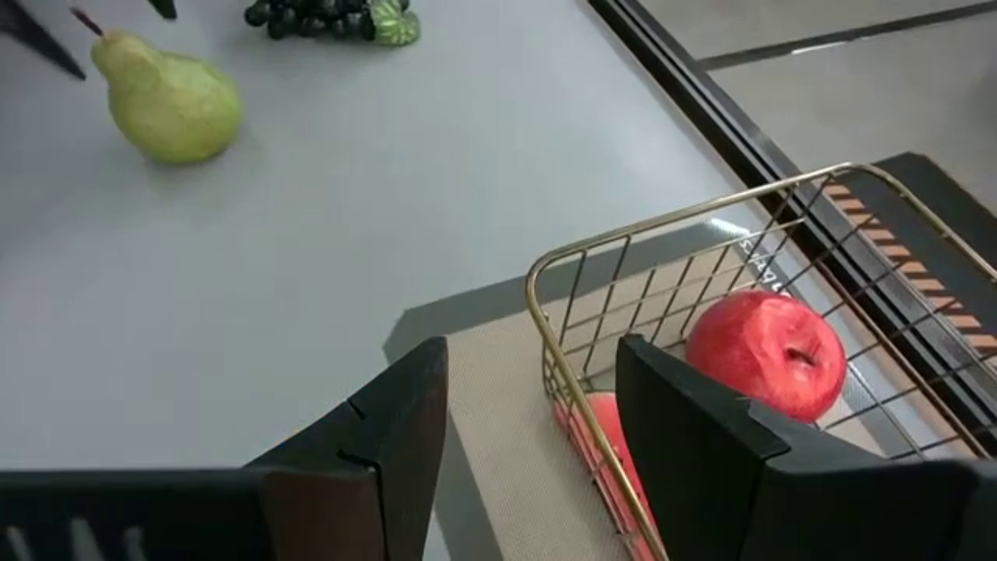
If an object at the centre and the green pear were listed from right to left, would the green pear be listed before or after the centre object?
After
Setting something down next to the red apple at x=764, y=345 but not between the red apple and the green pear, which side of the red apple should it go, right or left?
Right
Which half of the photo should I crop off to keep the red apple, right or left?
Left
